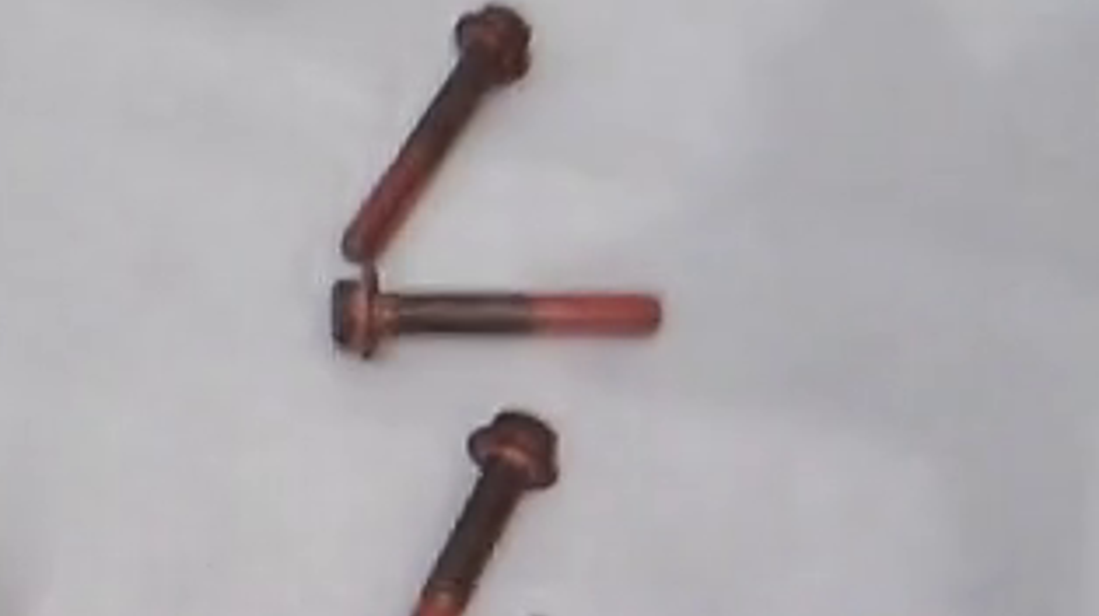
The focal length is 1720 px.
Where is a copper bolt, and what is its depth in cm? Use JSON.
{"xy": [495, 36], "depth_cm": 45.5}
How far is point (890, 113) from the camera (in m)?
0.481
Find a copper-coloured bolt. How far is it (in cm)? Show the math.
Position in the image: (369, 316)
Endpoints: (330, 318), (634, 291)
Span in pixels = sqrt((634 - 330)^2 + (318 - 291)^2) = 305 px
Actual span ≈ 7.8 cm
Depth = focal length * actual span / span in pixels = 1720 * 7.8 / 305 = 44.0 cm
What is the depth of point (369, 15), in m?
0.483
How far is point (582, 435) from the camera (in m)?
0.418
